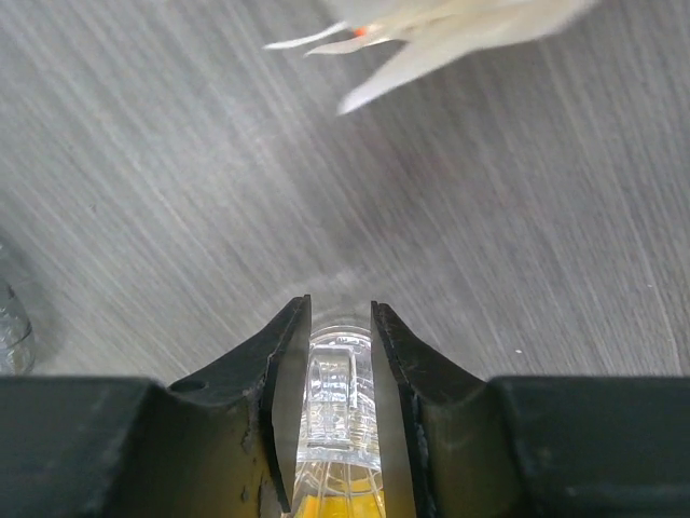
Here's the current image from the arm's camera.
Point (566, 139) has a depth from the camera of 164 millimetres.
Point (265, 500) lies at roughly 80 millimetres from the camera.
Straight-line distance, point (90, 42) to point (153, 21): 26 millimetres.
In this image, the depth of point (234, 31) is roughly 152 millimetres.
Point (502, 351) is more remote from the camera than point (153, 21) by 55 millimetres.
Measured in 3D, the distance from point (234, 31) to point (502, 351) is 182 millimetres.
